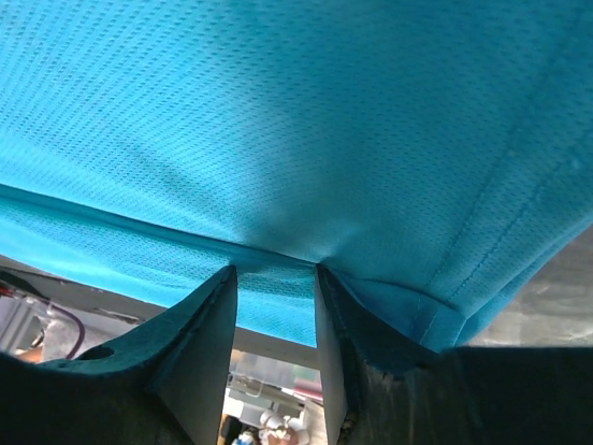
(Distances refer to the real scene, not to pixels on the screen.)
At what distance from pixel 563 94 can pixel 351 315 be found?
6.0 centimetres

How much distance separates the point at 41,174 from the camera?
0.137 m

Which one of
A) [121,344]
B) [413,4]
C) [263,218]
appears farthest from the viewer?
[263,218]

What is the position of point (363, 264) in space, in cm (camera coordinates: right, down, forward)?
(2.0, 1.3, 12.6)

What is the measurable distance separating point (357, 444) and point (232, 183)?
6.5 centimetres

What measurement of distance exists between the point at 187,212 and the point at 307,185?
4.6 cm

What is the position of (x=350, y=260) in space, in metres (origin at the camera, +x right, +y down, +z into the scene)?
(0.016, 0.011, 0.127)

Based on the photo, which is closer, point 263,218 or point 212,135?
point 212,135

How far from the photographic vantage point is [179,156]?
101 mm

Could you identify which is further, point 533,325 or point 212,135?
point 533,325

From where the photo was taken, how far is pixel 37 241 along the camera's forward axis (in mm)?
182

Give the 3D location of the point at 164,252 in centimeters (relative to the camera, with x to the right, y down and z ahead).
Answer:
(-5.0, 1.1, 16.0)

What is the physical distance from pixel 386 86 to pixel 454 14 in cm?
1.6

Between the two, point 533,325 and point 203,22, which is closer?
point 203,22

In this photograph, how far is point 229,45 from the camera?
0.224 feet

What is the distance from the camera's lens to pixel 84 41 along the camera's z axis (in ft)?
0.250

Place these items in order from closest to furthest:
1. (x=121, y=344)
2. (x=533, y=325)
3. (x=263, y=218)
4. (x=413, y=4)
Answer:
(x=413, y=4) < (x=121, y=344) < (x=263, y=218) < (x=533, y=325)

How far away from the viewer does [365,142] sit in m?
0.081

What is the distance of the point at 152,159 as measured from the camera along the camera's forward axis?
0.106 m

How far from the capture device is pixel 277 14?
0.200 ft

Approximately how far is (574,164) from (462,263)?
4.2 centimetres

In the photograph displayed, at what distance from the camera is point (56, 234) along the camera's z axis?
0.170 m

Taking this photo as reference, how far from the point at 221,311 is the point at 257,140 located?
0.055 m
